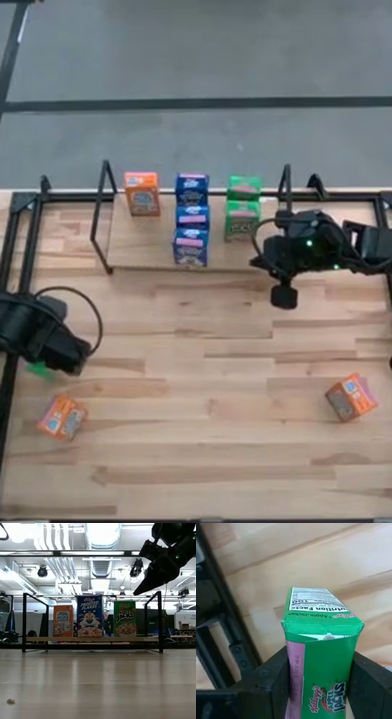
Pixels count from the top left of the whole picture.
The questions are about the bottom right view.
I want to know how far point (278, 660) is from the green cereal box at (321, 651). I need it in mm. Between point (278, 660) and the green cereal box at (321, 651), the distance is 20 millimetres.
What's the range from the camera to the green cereal box at (321, 651) in mm? Relative to the camera, the green cereal box at (321, 651) sits at a depth of 78 millimetres.
How far is point (208, 606) from me, looking through this camera in mm? In this image, the depth of point (208, 606) is roughly 180 millimetres.
Between point (297, 544) and point (260, 557), what's the distance in mm? distance from point (297, 544) to point (260, 557) is roughly 44 millimetres
In this photo, does point (297, 544) lie less than 440 millimetres from the point the shot was taken from? yes
Next: point (260, 557) or point (232, 682), which is closer to the camera? Comparing point (260, 557) with point (232, 682), the nearer to the camera is point (260, 557).
Which one is deeper in the image, point (213, 584) or point (278, 660)? For point (278, 660) versus point (213, 584), the deeper object is point (213, 584).
How far does point (223, 602) lie from the point of view of this shot in mm? The depth of point (223, 602) is 201 millimetres.
